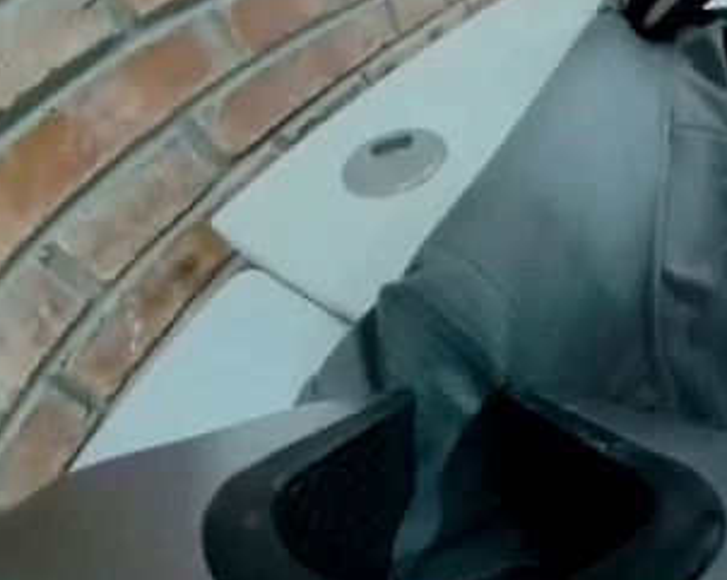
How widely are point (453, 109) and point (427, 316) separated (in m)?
0.176

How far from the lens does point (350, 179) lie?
0.695 ft

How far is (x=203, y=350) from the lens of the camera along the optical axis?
0.189 m

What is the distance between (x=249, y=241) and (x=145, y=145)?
0.335ft

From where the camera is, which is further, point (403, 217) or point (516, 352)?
point (403, 217)

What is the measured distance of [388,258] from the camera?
0.551ft

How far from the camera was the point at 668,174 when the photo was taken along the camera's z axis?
0.358ft

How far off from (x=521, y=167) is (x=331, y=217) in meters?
0.107

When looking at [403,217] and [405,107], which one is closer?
[403,217]

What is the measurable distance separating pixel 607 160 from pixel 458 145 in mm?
97

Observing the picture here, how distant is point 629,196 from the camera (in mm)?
115

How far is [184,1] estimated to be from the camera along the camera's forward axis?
7.53 inches

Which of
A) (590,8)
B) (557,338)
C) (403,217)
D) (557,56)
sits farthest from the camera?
(590,8)

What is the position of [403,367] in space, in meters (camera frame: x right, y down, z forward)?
(0.012, 0.024, 0.114)

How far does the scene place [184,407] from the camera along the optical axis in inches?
6.84

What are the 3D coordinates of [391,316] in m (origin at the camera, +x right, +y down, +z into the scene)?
(0.009, 0.009, 0.118)

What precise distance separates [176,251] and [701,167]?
1.067 ft

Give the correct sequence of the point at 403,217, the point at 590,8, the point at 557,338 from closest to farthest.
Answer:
the point at 557,338 < the point at 403,217 < the point at 590,8

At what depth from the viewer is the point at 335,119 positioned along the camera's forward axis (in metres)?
0.266

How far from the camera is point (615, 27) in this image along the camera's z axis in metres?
0.193

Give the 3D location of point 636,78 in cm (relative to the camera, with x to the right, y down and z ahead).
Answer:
(14.4, -11.2, 13.6)

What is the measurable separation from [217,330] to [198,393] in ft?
0.109

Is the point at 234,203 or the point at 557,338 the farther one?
the point at 234,203
